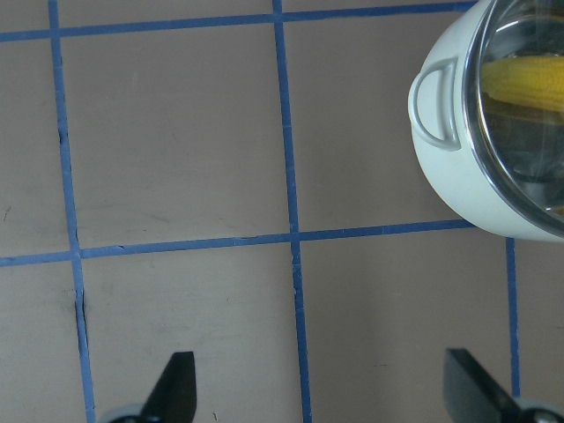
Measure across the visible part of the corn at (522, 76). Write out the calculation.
Real size ≈ 4.3 cm
Edge pixels: (522, 56), (522, 105)
Size in the image = 105 − 56 = 49 px
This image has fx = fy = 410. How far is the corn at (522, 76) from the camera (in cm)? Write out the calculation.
Depth = focal length × real size / size in the image = 410 × 4.3 / 49 = 36.0 cm
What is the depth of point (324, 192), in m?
0.447
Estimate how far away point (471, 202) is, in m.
0.362
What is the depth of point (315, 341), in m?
0.452
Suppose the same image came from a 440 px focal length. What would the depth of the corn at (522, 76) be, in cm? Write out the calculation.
Depth = focal length × real size / size in the image = 440 × 4.3 / 49 = 38.6 cm
